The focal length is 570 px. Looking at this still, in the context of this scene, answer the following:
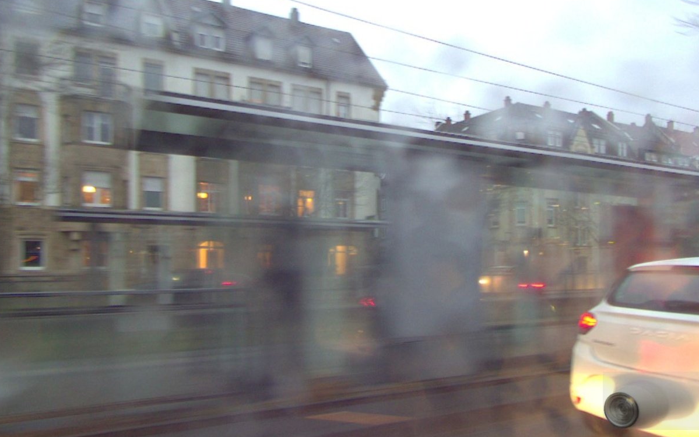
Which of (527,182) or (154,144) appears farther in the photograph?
(527,182)

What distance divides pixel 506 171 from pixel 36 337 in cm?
464

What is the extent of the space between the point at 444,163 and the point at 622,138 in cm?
6152

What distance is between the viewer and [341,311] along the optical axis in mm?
5550

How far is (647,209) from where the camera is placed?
831cm

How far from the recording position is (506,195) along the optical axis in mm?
6200

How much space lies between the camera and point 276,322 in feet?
18.2

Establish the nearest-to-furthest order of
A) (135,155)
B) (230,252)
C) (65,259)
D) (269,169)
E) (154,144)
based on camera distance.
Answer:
(230,252), (269,169), (154,144), (65,259), (135,155)

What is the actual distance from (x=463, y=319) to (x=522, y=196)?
62.8 inches

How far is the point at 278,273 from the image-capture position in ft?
18.1

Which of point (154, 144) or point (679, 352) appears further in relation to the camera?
point (154, 144)

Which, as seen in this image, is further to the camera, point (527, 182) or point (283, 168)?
point (527, 182)

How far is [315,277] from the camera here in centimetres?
543

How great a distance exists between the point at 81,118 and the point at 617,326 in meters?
35.0

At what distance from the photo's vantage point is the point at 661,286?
349 cm

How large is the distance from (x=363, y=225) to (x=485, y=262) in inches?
57.6

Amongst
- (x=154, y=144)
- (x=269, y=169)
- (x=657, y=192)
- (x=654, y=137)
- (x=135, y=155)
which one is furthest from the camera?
(x=135, y=155)

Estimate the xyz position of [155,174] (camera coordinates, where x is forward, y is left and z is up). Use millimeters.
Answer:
(36224, 12247, 2624)

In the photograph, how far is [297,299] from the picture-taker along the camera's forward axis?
18.7 ft

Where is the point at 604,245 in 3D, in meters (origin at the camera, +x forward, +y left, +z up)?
(8.15, -3.61, -0.37)

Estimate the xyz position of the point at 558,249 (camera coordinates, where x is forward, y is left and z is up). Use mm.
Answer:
(7062, -2559, -364)

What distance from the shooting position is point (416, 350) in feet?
19.0

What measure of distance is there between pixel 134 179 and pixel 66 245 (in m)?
5.48
